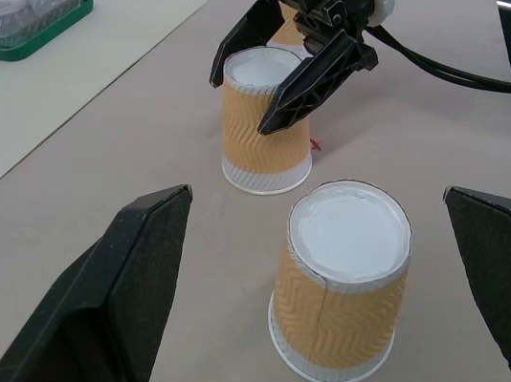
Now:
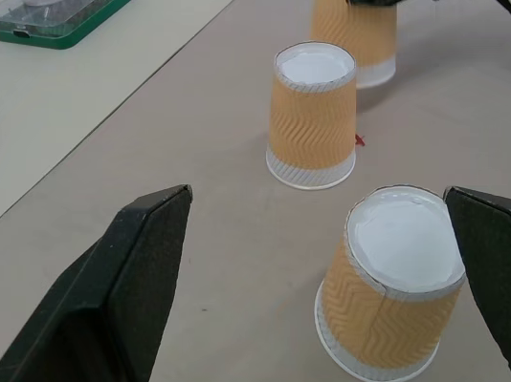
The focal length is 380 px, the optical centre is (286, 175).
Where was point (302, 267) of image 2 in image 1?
[257, 272]
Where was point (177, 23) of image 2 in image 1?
[136, 35]
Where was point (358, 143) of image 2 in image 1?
[314, 148]
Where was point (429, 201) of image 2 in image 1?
[371, 194]
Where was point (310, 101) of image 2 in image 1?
[260, 104]
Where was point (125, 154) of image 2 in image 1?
[77, 164]
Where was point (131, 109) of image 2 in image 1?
[85, 119]
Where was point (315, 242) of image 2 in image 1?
[270, 246]
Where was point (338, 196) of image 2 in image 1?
[294, 200]
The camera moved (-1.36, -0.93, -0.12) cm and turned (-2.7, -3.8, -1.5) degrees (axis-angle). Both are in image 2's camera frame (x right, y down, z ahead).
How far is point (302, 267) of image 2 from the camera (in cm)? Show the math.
In image 1: (257, 272)
Lens distortion: small
Corrected for the turn = (257, 272) rotated by (2.7, 3.8, 1.5) degrees = (280, 252)
Shift in x = 280 − 302 = -22 px
Pixels from centre = 280 − 286 = -6 px
Depth = (focal length × move right − pixels from centre × move ahead) / shift = (380 × (-1.36) − (-6) × (-0.12)) / (-22) = (-516.8 − 0.72) / (-22) = -517.52 / (-22) = 23.5 cm
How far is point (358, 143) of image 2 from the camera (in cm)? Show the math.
In image 1: (314, 148)
Lens distortion: small
Corrected for the turn = (314, 148) rotated by (2.7, 3.8, 1.5) degrees = (341, 131)
Shift in x = 341 − 358 = -17 px
Pixels from centre = 341 − 286 = 55 px
Depth = (focal length × move right − pixels from centre × move ahead) / shift = (380 × (-1.36) − 55 × (-0.12)) / (-17) = (-516.8 − (-6.6)) / (-17) = -510.2 / (-17) = 30.0 cm
